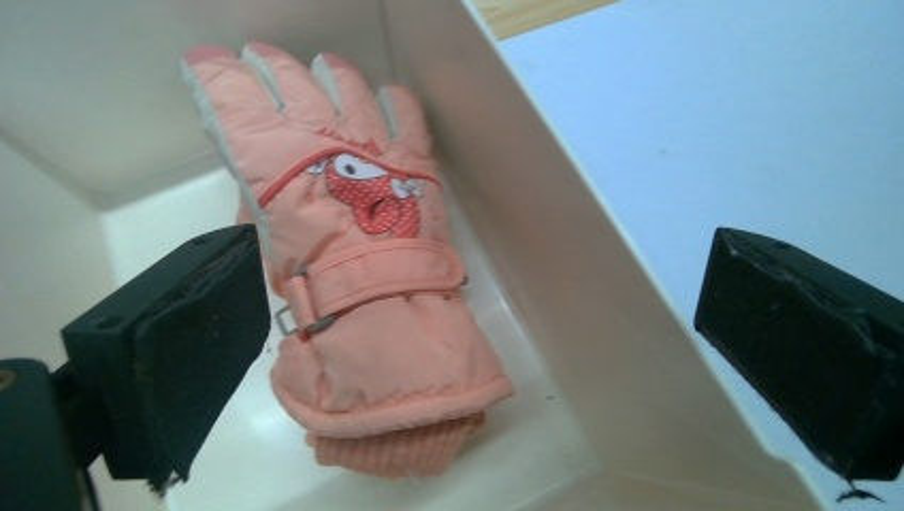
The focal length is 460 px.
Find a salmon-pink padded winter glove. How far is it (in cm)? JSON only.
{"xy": [386, 375], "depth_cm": 16.4}
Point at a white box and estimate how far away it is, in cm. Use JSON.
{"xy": [619, 433], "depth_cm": 20.3}
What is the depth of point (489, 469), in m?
0.232
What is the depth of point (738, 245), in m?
0.082
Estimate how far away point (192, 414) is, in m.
0.069
